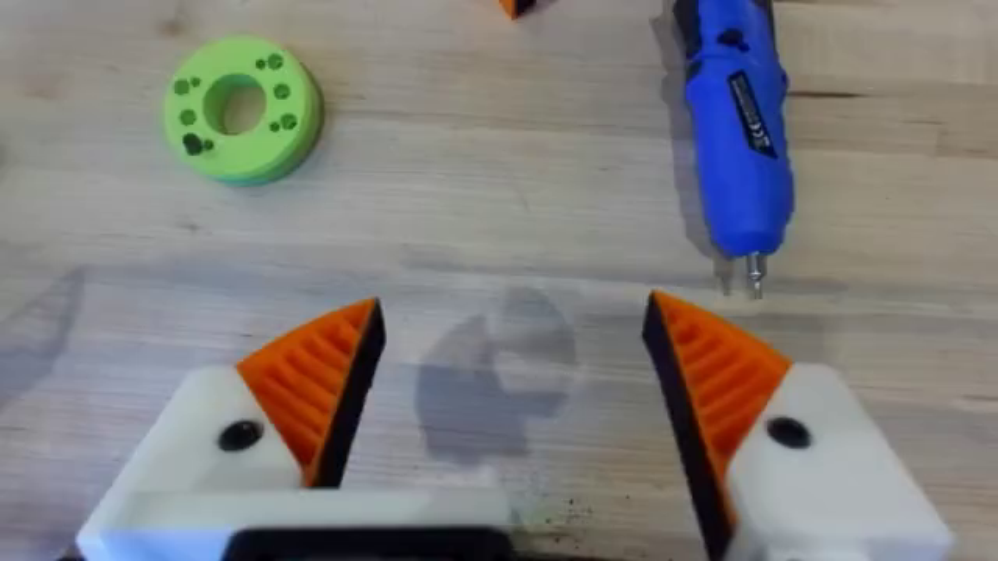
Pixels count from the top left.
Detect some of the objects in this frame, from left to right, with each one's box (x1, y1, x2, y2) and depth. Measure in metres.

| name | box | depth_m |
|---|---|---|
| green plastic ring | [164, 36, 323, 184] | 0.333 |
| blue electric screwdriver | [674, 0, 794, 298] | 0.304 |

